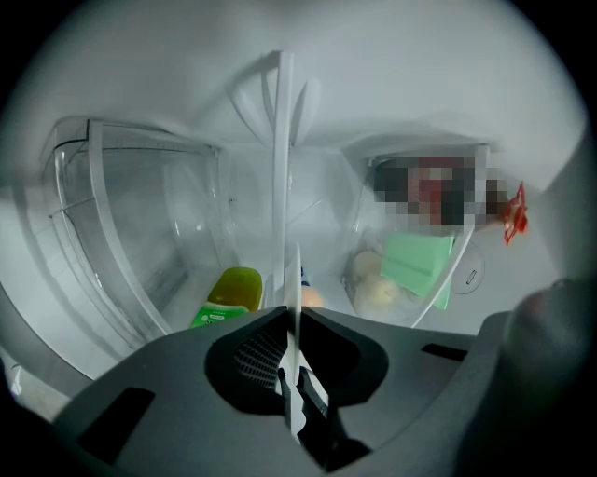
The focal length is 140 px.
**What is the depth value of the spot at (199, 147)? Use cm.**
About 22.7 cm

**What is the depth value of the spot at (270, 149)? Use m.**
About 0.288 m

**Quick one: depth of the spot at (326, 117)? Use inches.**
About 5.2 in

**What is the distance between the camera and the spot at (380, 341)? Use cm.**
About 5.1 cm

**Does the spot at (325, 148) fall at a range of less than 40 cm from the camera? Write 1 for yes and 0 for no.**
1

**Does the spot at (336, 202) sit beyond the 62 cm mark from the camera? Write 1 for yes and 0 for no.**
0

